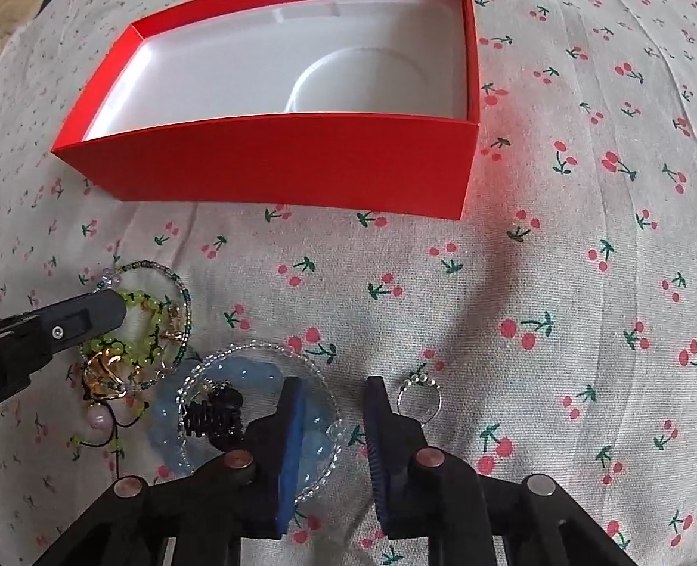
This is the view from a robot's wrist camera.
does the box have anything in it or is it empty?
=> it looks empty
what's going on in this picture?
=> a black gripper is held over some beaded jewelry and a red box with a white inside, all on a pale cloth printed with cherries.
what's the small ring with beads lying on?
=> it's lying on the cherry-print cloth.
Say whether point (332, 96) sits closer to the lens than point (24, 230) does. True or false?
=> true
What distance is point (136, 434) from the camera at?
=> roughly 132 millimeters
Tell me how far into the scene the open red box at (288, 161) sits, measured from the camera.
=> roughly 116 millimeters
